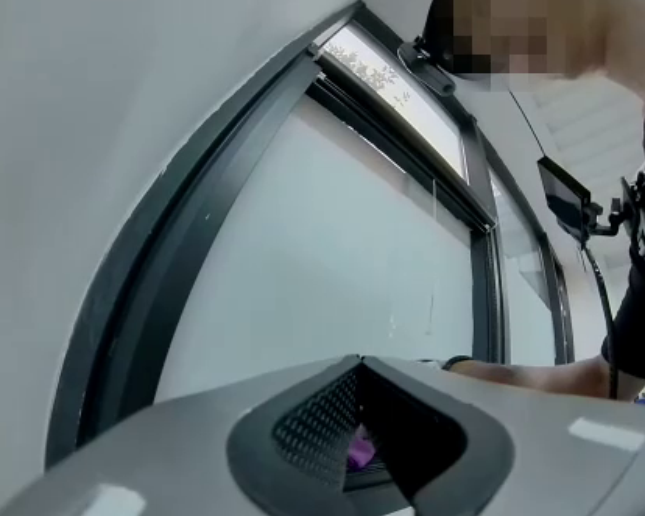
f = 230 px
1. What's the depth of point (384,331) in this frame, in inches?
19.2
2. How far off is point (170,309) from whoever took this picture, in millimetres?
249
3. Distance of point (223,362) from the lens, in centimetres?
32.3
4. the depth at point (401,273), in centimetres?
56.2
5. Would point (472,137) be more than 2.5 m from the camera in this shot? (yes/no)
no
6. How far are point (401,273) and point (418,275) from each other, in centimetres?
7.1
